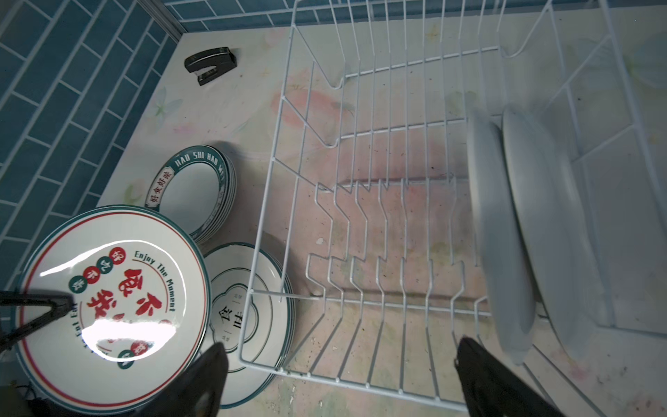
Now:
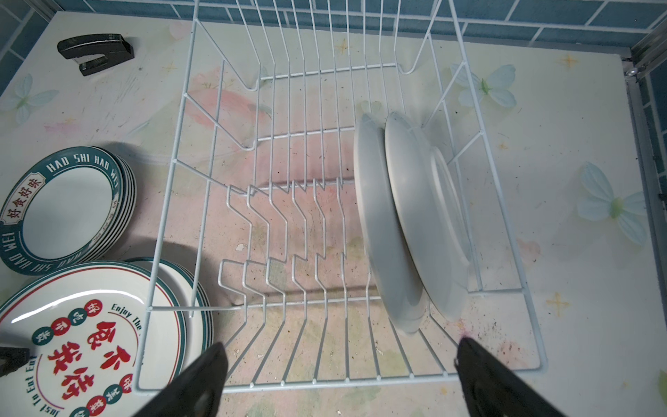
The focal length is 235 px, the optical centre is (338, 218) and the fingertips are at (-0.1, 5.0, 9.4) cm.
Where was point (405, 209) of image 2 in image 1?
[527, 212]
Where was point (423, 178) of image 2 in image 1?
[549, 178]
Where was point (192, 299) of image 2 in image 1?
[281, 286]
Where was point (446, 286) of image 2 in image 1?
[572, 315]
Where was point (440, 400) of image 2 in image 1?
out of view
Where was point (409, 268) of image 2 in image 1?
[526, 284]
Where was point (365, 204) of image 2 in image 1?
[482, 204]
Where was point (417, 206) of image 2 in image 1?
[542, 210]
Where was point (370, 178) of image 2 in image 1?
[487, 176]
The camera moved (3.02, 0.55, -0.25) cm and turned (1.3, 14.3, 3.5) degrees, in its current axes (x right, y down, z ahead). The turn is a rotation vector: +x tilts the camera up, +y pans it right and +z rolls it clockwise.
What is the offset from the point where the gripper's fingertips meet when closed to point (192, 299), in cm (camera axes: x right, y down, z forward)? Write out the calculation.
In image 1: (281, 286)
Lens distortion: small
With the camera's turn undone = (281, 286) rotated by (-1.3, -14.3, -3.5) degrees = (218, 304)
Parallax in x = 218 - 192 = 26 px
Pixels from centre = 218 - 338 = -120 px
Depth = (focal length · move right - pixels from centre · move ahead) / parallax = (235 · 3.02 - (-120) · (-0.25)) / 26 = (709.7 - 30) / 26 = 679.7 / 26 = 26.1 cm
Right of the camera ≈ -16.2 cm
Down from the camera ≈ 8.5 cm
From the fingertips = (right, down, depth) - fingertips = (-16.2, 8.5, 26.1) - (-0.1, 5.0, 9.4) = (-16.1, 3.5, 16.7) cm
Would the fingertips close on that exact spot? no
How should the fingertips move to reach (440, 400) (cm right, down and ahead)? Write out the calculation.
In image 1: out of view, so can't triangulate
Estimated depth ≈ 27.2 cm
Right of the camera ≈ 11.7 cm
Down from the camera ≈ 19.7 cm
From the fingertips = (right, down, depth) - fingertips = (11.7, 19.7, 27.2) - (-0.1, 5.0, 9.4) = (11.8, 14.7, 17.8) cm
Would the fingertips close on that exact spot? no
